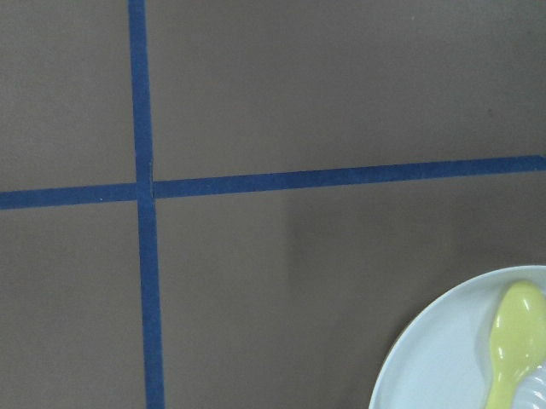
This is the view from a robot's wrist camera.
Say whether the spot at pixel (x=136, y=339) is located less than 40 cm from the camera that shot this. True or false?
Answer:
True
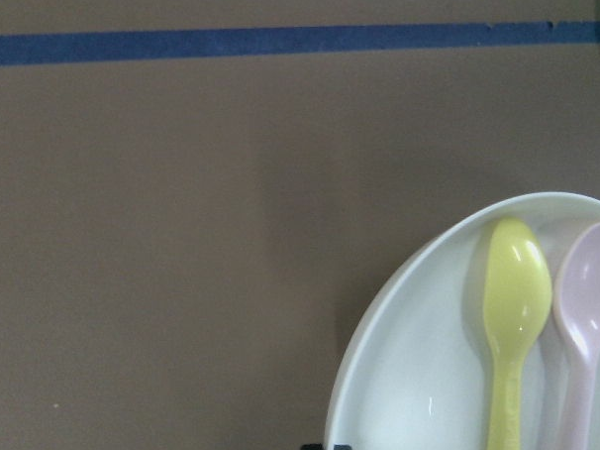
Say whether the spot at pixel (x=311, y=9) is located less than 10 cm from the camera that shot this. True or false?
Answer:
False
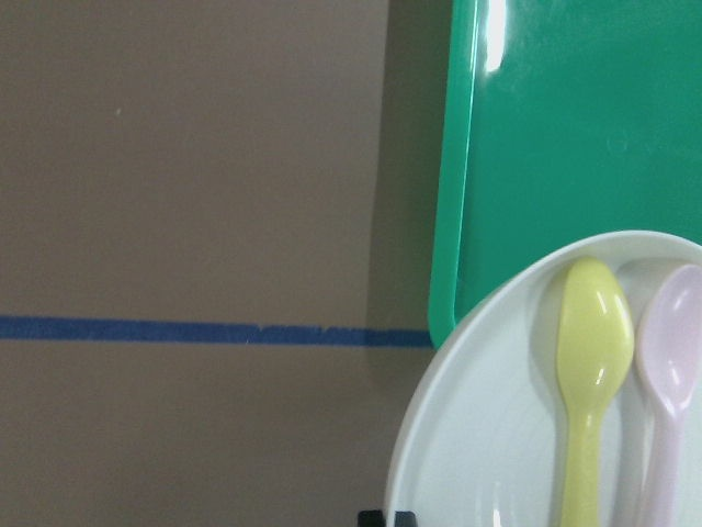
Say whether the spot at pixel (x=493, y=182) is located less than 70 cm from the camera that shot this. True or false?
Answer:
True
